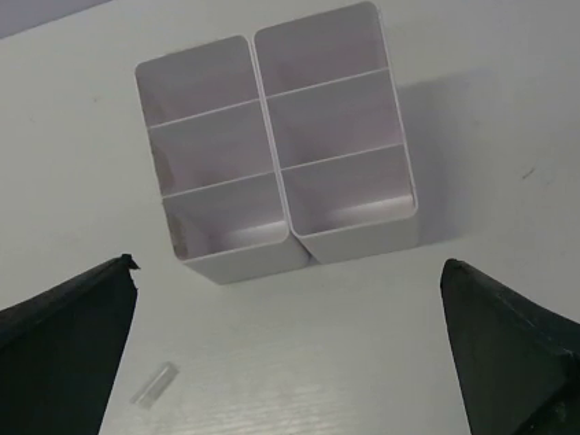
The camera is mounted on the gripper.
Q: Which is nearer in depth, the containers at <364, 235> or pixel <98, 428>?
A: pixel <98, 428>
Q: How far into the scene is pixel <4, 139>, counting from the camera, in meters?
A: 0.613
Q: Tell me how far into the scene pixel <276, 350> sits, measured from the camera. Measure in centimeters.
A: 44.2
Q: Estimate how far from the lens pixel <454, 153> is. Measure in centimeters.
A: 46.5
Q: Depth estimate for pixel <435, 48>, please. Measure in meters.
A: 0.509
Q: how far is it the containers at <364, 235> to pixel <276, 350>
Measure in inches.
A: 4.8
